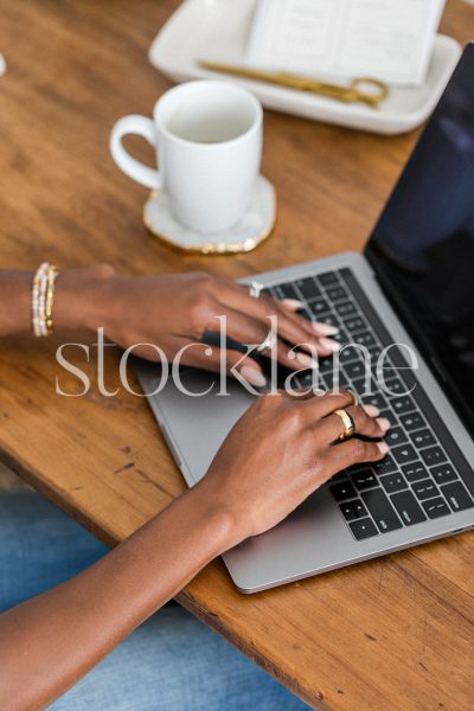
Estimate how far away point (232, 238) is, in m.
1.389
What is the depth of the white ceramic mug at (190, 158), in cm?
136.4
